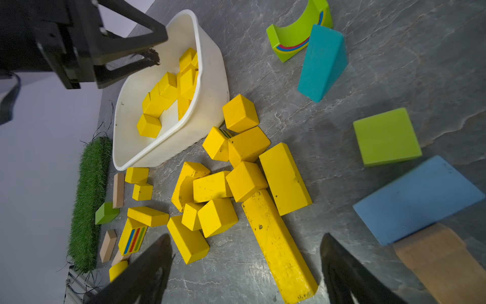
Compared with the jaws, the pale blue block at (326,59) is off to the right.
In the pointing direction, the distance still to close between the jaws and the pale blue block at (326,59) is 10.0 cm.
